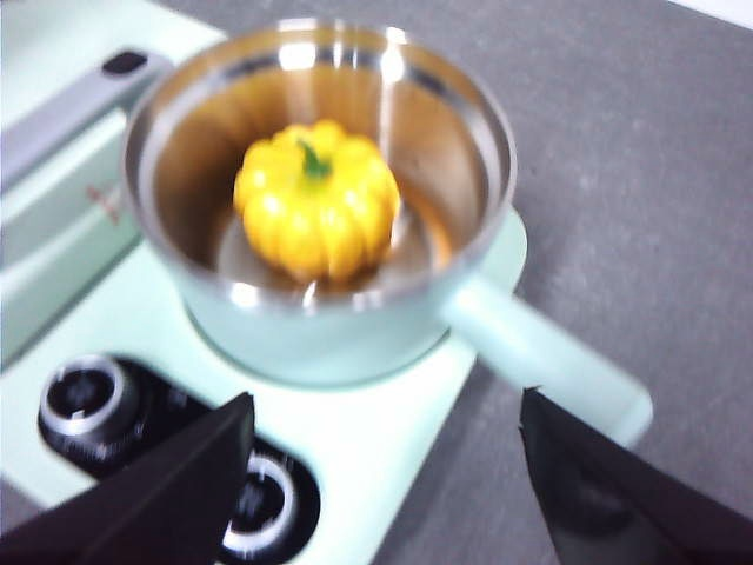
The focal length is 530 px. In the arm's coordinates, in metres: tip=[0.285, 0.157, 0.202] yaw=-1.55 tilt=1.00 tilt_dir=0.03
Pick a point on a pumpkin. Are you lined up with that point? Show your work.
Pumpkin: pixel (315, 200)
Going straight down, the gripper lands at: (385, 522)
Offset right in the image ≈ -0.034 m
Offset up in the image ≈ 0.126 m
Image right, in the arm's axes = (cos(yaw), sin(yaw)) = (cos(-1.55), sin(-1.55)) = (0.021, -1.000)
Image up, in the arm's axes = (-sin(yaw), cos(yaw)) = (1.000, 0.021)
Move = offset right × image right + offset up × image up = -0.034 × (0.021, -1.000) + 0.126 × (1.000, 0.021) = (0.125, 0.037) m
New position = tip + move = (0.285, 0.157) + (0.125, 0.037) = (0.410, 0.194) m
Length of the move = √(0.125² + 0.037²) = 0.130 m
Lined up (within 0.02 m)? 0.130 ≥ 0.02, so no
